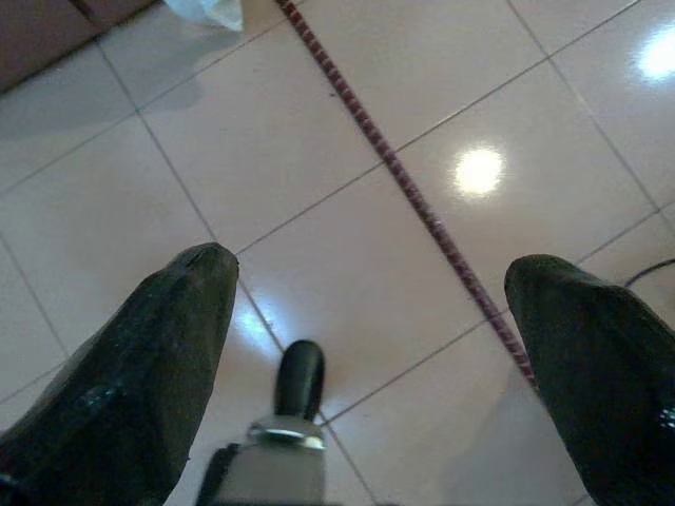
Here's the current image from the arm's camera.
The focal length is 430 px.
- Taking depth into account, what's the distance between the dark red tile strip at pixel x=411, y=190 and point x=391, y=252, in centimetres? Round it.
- Looks like 10 centimetres.
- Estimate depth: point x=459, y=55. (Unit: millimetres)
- About 651 millimetres from the camera.
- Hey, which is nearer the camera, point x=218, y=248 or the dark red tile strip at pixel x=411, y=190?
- Should be point x=218, y=248.
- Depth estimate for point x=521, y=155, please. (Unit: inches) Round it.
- About 25 inches.
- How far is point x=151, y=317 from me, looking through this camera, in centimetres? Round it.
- Looks like 7 centimetres.
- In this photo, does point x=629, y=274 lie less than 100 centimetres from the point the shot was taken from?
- yes
